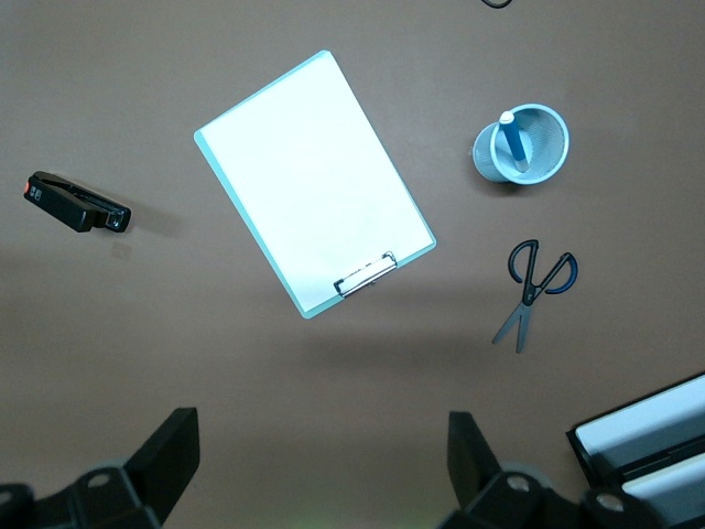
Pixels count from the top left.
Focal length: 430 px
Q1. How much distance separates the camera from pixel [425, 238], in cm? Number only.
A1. 60.0

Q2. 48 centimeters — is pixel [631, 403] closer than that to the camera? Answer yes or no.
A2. no

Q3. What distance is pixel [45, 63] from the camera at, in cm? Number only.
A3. 59.2

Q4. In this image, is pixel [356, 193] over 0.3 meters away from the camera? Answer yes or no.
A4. yes

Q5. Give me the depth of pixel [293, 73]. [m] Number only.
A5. 0.578

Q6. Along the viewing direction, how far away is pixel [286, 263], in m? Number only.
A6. 0.615

